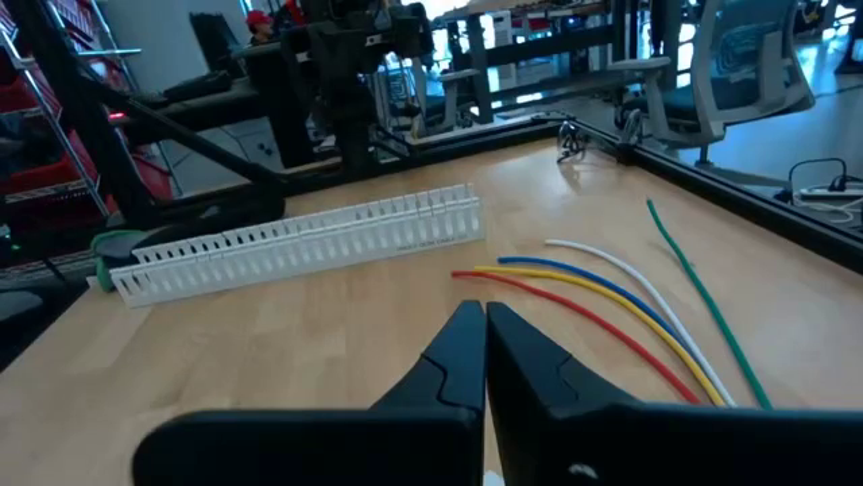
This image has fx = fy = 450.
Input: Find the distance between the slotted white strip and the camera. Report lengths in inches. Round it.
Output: 18 in
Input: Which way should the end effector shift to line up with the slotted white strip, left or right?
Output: left
